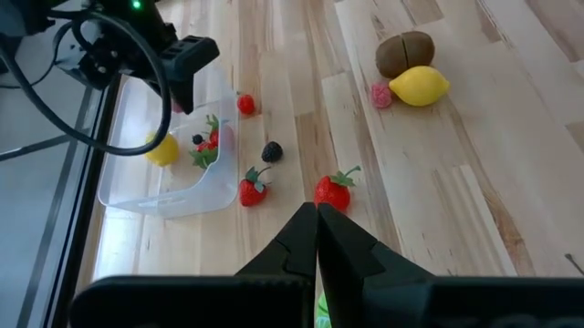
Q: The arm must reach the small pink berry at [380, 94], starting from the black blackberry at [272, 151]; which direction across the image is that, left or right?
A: right
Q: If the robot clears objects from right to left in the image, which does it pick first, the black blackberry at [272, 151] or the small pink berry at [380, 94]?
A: the small pink berry
